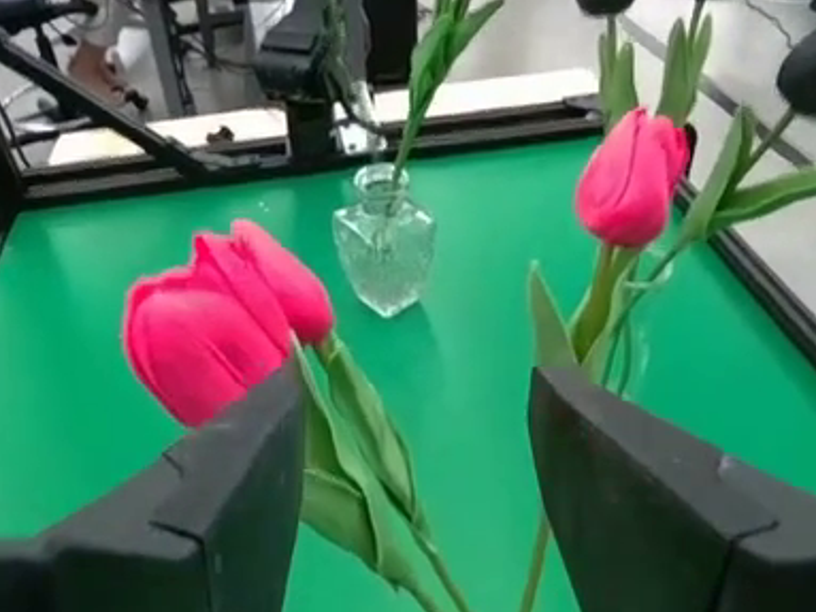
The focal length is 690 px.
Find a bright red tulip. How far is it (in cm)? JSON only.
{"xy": [635, 169], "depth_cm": 22.7}
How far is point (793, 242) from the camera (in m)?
1.91
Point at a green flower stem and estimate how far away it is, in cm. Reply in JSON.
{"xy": [418, 591], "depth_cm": 24.8}
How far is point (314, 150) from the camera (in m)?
0.81
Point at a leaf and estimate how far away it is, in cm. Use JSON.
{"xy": [802, 184], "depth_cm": 32.5}
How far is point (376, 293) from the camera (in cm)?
60.8
